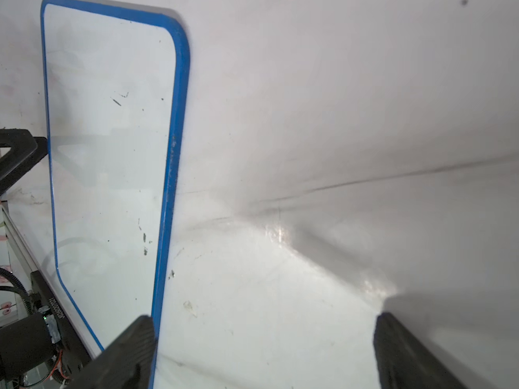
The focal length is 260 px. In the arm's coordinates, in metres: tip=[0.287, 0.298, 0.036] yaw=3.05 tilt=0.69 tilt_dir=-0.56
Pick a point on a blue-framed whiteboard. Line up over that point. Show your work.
Blue-framed whiteboard: at (116, 55)
Spot straight below the gripper: (305, 298)
Gap right in the picture: about -0.143 m
Gap up in the picture: about 0.116 m
Picture right, in the arm's axes = (cos(yaw), sin(yaw)) = (cos(3.05), sin(3.05)) = (-0.996, 0.091)
Picture up, in the arm's axes = (-sin(yaw), cos(yaw)) = (-0.091, -0.996)
Move = gap right * picture right + gap up * picture up = -0.143 * (-0.996, 0.091) + 0.116 * (-0.091, -0.996) = (0.132, -0.129) m
Goal = tip + move = (0.287, 0.298) + (0.132, -0.129) = (0.419, 0.169) m
Distance to move = sqrt(0.132^2 + (-0.129)^2) = 0.185 m
Already lined up (within 0.02 m)? 0.185 >= 0.02, so no
